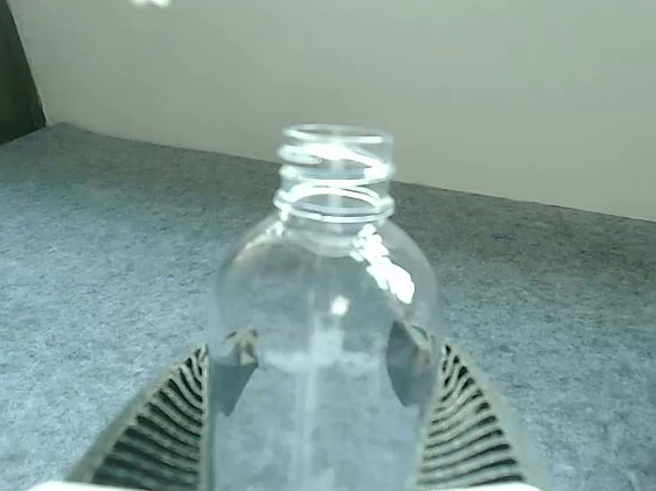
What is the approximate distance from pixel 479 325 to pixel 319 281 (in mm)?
214

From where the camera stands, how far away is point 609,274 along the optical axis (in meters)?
0.342

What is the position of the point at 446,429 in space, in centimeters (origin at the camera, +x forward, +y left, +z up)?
(11.9, -2.6, -4.1)

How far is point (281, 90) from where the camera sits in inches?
19.86

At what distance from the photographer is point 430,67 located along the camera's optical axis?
0.424 m

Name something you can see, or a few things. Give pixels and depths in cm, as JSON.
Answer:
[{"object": "bottle", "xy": [322, 338], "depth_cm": 11.6}]

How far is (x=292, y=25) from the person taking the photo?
465mm

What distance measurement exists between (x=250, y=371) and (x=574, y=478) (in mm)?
171

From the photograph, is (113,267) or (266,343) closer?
(266,343)

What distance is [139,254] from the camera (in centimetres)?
40.1

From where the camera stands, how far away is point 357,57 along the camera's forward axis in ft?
1.478

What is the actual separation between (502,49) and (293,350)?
0.350 metres

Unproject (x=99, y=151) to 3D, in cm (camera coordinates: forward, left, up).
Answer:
(60.4, 26.0, 10.8)

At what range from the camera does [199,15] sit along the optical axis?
1.674 feet

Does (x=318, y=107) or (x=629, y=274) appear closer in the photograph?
(x=629, y=274)

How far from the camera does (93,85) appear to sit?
0.636m

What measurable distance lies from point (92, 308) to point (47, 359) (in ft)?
0.156

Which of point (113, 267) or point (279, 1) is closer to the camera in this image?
point (113, 267)
